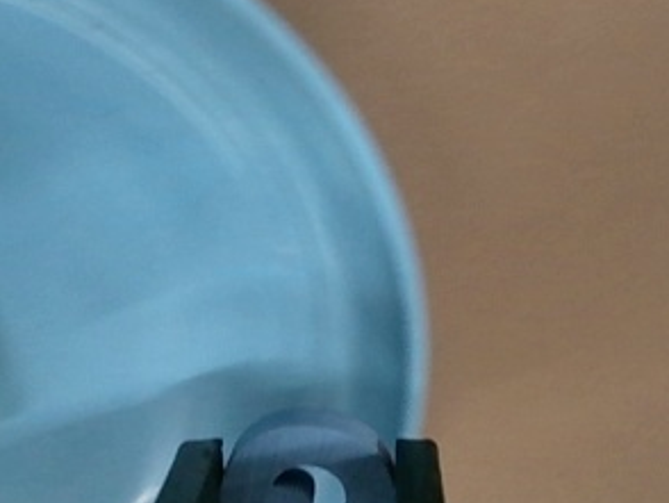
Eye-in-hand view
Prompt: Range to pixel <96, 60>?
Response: Approximately 14.7 cm.

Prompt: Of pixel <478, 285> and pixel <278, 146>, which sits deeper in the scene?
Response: Pixel <478, 285> is further away.

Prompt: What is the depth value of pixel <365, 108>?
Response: Around 17.4 cm.

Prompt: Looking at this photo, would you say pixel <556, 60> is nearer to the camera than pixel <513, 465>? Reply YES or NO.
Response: YES

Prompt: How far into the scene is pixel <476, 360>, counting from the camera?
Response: 20.8 cm from the camera.

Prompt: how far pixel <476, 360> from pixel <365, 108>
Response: Somewhere around 6.9 cm.

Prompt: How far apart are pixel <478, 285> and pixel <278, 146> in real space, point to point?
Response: That's roughly 6.5 cm.

